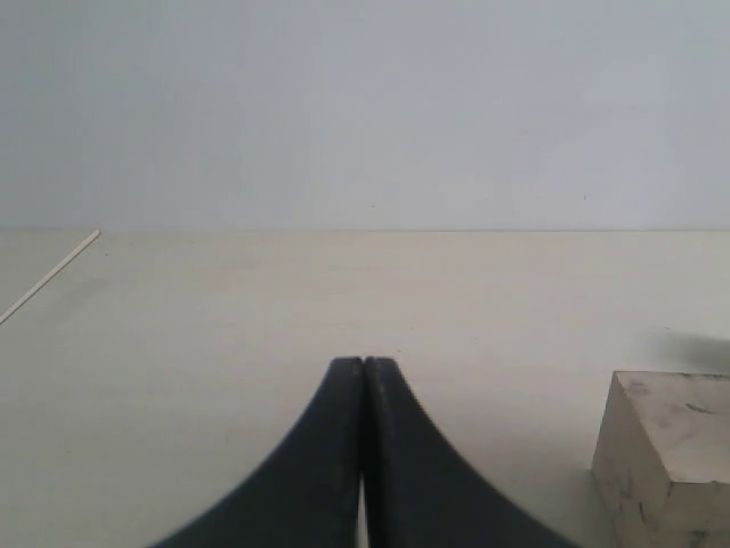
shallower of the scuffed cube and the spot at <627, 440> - The scuffed cube.
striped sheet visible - N.
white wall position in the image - <366, 103>
